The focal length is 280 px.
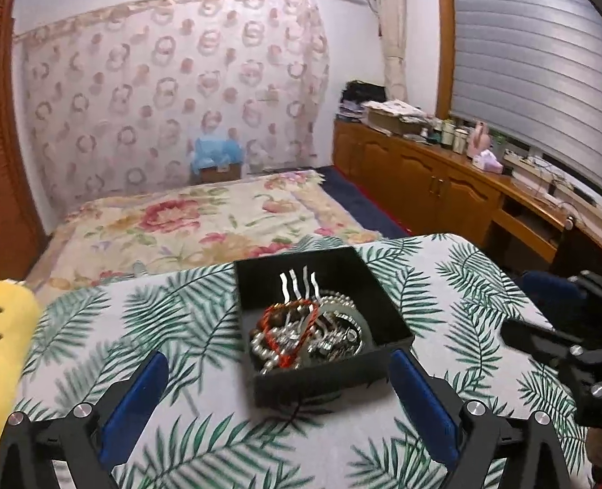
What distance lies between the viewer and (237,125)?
6.241ft

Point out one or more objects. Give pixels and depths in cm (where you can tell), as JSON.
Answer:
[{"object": "silver hair comb", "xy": [295, 283], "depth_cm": 27.5}, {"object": "pearl strand", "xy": [262, 350]}, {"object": "leaf-print tabletop", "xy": [172, 328], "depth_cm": 25.2}, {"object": "red cord bracelet", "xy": [293, 328]}, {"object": "black box", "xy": [325, 372], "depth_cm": 17.8}, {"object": "grey-green bangle", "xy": [352, 323]}]

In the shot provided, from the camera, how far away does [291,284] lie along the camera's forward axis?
0.921 feet

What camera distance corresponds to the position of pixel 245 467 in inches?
5.78

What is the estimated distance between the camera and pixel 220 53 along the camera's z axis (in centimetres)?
156.3

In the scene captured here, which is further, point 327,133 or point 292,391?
point 327,133

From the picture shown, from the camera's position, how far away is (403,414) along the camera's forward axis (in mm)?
189

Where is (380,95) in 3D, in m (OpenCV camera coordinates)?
(0.645, -1.198, 1.902)

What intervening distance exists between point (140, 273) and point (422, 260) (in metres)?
0.653

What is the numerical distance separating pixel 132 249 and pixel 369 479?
0.963 metres

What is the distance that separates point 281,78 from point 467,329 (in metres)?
2.079

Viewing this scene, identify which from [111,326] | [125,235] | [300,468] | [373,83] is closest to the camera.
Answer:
[300,468]

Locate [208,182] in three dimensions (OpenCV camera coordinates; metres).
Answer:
(-0.617, -0.429, 1.763)

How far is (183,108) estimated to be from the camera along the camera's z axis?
5.481ft

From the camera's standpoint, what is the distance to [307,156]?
2206 mm

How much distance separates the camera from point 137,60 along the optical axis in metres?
1.324

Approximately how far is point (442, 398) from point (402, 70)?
2319 millimetres

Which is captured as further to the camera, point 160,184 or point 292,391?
point 160,184
